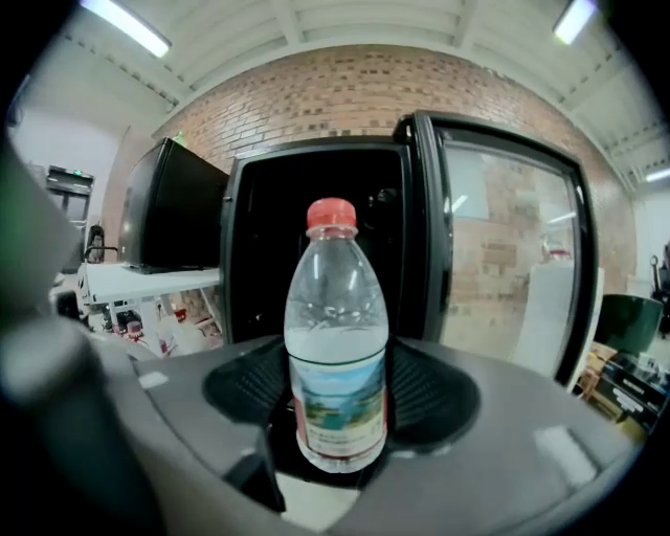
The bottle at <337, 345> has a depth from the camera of 66mm.
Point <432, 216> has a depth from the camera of 159mm.
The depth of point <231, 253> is 282mm.
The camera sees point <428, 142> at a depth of 157mm.
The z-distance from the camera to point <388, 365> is 79mm.
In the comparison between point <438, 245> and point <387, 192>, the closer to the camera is point <438, 245>.
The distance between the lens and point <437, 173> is 156mm.
